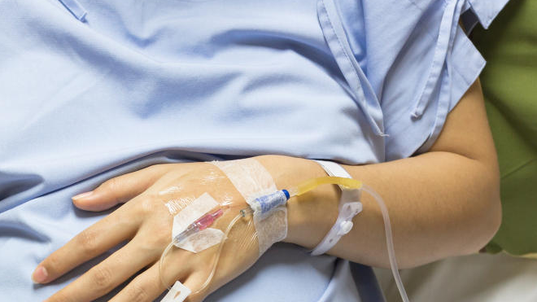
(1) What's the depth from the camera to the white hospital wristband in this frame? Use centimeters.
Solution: The white hospital wristband sits about 76.5cm away.
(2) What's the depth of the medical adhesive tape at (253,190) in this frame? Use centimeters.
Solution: The medical adhesive tape at (253,190) sits about 73.6cm away.
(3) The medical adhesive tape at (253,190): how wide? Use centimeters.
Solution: Something like 2.3cm.
